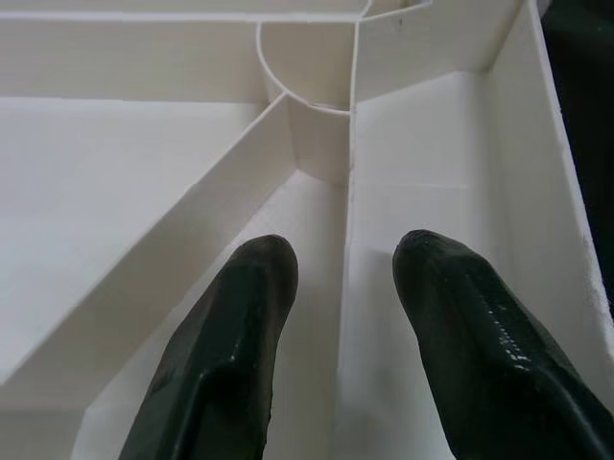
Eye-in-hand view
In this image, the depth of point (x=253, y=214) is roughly 5.5 in.
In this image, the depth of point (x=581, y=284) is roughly 3.2 in.
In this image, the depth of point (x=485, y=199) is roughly 5.2 in.
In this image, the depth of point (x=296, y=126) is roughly 5.3 in.
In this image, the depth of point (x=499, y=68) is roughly 6.0 in.
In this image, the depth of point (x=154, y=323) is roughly 4.7 in.
